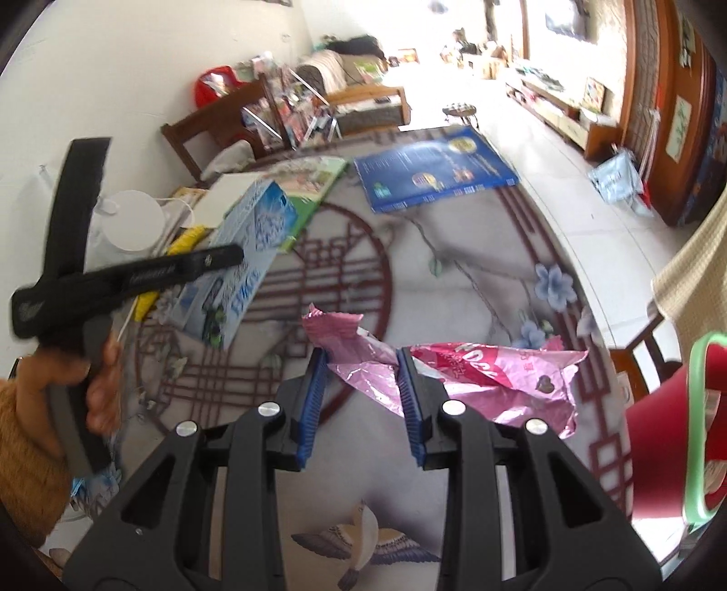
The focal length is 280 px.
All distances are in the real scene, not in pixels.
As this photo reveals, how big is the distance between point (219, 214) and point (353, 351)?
0.511 meters

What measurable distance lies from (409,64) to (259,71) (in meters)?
4.663

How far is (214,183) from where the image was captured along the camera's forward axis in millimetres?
651

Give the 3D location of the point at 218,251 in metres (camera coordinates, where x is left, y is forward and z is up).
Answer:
(0.103, 0.181, 0.024)

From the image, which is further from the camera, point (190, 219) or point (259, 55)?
point (259, 55)

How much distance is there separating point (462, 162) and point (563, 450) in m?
0.486

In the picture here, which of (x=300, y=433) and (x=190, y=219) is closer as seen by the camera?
(x=300, y=433)

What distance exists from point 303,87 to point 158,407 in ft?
6.088

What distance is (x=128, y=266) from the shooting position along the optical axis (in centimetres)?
10.5

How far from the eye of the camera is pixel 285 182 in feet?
1.655

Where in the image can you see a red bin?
[659, 446]

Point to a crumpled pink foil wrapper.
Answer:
(477, 378)

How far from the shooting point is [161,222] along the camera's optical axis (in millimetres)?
504

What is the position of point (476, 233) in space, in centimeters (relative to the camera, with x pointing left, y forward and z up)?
(-15.2, 34.6, 6.8)

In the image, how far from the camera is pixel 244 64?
38.83 inches

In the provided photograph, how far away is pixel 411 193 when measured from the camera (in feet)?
1.349

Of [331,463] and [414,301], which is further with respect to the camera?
[414,301]

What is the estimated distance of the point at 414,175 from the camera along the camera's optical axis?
44.1 centimetres

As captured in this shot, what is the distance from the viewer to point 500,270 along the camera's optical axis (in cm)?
30.4
